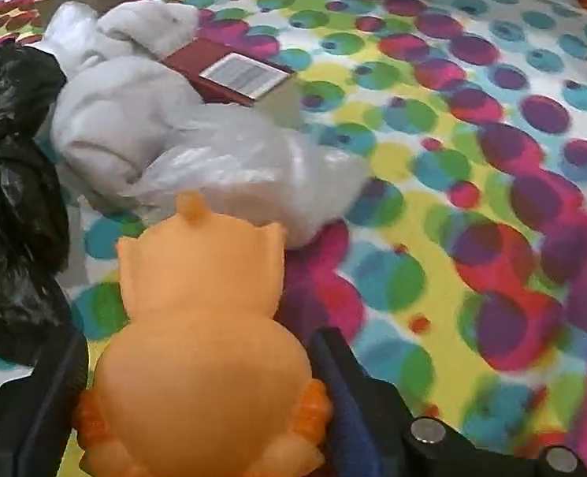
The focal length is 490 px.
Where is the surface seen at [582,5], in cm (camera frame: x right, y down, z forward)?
(21.7, -15.7, 27.3)

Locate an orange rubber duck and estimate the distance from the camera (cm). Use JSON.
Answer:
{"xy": [198, 348], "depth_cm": 9.0}

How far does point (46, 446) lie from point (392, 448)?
0.197ft

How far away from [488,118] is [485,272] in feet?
0.274

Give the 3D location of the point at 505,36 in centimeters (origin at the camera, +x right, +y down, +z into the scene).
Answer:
(13.0, -11.4, 25.0)

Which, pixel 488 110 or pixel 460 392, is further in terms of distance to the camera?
pixel 488 110

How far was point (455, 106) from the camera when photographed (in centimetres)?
21.4

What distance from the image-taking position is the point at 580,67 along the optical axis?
0.230 metres

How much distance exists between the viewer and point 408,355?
0.479ft

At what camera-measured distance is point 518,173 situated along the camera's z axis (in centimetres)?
18.7

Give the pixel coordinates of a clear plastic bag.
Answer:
[262,173]

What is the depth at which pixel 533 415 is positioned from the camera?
11.9cm

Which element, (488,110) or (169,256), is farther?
(488,110)

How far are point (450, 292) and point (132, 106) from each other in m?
0.132

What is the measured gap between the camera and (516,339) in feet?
0.476

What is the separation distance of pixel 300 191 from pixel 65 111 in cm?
9.5

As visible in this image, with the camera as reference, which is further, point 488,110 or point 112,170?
point 488,110

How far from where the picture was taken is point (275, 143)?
0.142 m

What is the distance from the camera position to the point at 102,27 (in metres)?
0.202
